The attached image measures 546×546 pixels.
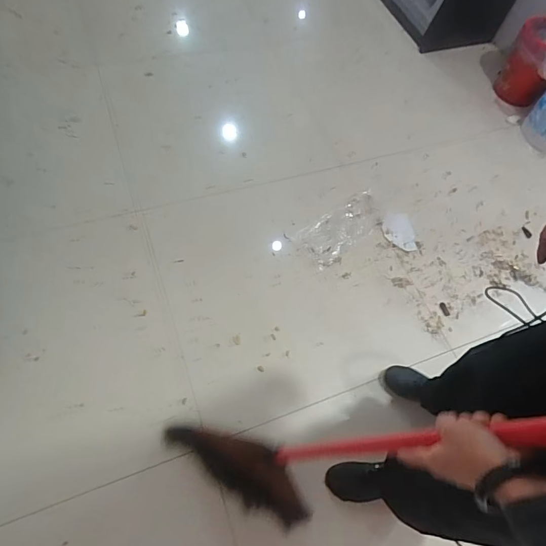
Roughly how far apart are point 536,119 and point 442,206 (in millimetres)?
707

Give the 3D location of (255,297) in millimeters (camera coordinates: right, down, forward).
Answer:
(-59, 79, 1282)

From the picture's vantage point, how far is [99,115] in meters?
1.69

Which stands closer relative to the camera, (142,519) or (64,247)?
(142,519)

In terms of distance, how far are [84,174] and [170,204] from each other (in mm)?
444

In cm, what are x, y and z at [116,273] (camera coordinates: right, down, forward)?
(-51.9, 0.1, 129.5)

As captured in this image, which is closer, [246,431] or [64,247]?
[246,431]

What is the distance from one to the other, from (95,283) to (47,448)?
487 millimetres

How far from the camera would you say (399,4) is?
2057 millimetres

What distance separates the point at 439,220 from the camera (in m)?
1.52

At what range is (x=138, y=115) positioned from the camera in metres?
1.70

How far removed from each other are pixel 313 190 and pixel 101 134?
3.045 ft

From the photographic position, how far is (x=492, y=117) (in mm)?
1829

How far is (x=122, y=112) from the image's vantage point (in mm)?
1698

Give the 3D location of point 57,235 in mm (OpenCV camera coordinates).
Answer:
(-759, -133, 1378)

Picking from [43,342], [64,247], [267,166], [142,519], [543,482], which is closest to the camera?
[543,482]

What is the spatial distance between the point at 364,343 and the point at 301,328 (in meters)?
0.21

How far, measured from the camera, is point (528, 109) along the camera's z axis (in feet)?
6.12

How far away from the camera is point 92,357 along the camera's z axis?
1141 millimetres

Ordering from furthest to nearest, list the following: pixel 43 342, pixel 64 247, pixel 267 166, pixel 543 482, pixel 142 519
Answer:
1. pixel 267 166
2. pixel 64 247
3. pixel 43 342
4. pixel 142 519
5. pixel 543 482

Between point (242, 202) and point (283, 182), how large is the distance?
19.2cm

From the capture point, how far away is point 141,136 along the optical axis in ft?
5.57

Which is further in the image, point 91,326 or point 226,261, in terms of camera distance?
point 226,261
